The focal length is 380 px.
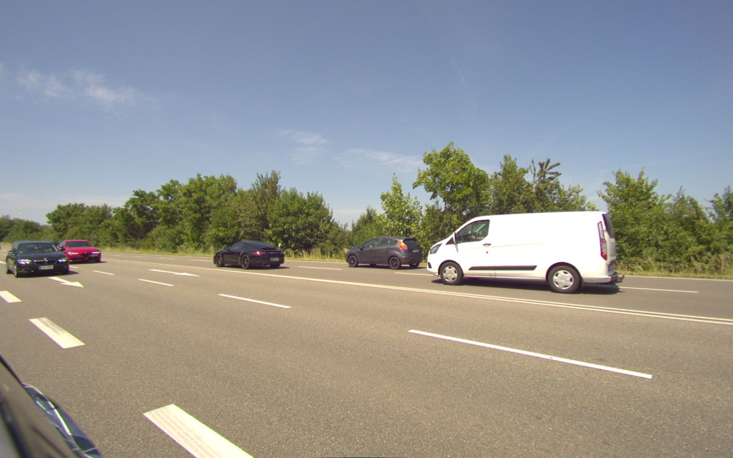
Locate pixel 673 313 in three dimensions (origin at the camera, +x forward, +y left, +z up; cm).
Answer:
(680, -559, -148)

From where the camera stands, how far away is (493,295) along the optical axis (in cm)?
909

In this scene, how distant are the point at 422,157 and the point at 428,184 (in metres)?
1.92

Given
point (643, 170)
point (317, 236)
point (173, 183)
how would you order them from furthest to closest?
1. point (173, 183)
2. point (317, 236)
3. point (643, 170)

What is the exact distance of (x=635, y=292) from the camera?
857 cm

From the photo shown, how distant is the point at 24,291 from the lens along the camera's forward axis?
38.4 feet

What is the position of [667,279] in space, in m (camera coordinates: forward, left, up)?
(8.01, -6.45, -1.06)

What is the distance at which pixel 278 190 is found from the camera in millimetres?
37811

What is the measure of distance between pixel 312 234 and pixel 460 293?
26925mm

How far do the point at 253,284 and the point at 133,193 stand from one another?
2245 inches

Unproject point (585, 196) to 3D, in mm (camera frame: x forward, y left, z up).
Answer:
(19099, -11275, 1516)

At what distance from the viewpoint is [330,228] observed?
113ft

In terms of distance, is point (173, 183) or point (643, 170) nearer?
point (643, 170)

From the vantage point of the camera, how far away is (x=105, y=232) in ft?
227

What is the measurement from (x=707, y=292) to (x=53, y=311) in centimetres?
1483

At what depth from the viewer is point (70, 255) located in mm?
23861

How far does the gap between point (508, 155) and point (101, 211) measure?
8198 centimetres

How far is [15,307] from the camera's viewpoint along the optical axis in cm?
878

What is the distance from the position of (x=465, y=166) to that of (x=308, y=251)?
1508 cm

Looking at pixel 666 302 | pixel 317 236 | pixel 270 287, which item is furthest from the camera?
pixel 317 236

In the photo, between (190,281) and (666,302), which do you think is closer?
(666,302)

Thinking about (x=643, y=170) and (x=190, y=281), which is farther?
(x=643, y=170)

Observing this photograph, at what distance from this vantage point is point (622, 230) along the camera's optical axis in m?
8.49
